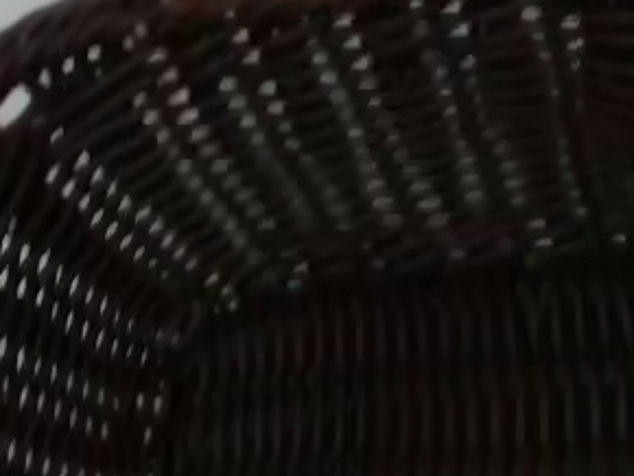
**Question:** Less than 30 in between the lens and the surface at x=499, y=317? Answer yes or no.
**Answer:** yes

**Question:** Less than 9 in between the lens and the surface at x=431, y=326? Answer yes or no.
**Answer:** no

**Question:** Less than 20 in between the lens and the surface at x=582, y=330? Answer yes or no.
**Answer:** yes

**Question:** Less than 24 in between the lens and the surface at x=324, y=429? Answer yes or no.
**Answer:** yes

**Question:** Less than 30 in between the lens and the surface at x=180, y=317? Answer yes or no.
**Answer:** yes

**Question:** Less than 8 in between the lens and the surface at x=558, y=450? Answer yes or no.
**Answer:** no

